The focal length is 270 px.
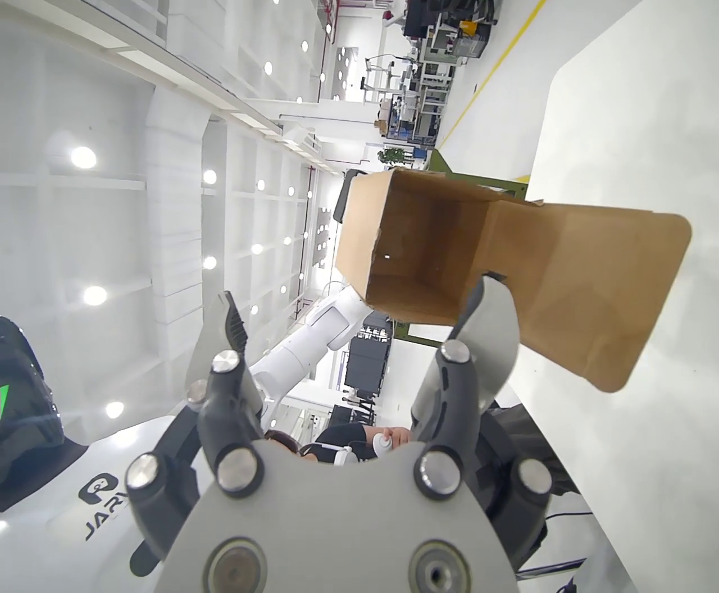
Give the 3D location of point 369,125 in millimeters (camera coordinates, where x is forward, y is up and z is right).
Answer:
(4758, 2798, 331)

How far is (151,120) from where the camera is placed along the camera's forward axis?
348.3 cm

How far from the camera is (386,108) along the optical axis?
14.963ft

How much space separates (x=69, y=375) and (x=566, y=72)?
484.8 cm

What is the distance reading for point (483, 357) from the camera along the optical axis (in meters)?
0.084

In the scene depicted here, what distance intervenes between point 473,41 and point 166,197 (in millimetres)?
4274

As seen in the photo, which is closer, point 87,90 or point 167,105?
point 87,90

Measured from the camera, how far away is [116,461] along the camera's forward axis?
267 millimetres

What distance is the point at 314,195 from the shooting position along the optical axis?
6839 mm

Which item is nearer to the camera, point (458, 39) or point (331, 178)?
point (458, 39)

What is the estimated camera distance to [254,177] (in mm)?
5117

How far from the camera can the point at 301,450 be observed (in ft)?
2.758

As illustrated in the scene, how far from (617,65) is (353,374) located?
14.647 feet

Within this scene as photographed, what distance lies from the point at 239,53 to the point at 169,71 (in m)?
1.569

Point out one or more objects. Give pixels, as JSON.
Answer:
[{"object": "carton", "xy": [415, 251]}]

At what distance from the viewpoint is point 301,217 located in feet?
22.197

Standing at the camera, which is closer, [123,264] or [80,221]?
[80,221]

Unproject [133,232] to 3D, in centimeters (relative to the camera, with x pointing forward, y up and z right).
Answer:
(356.9, 66.8, -298.9)
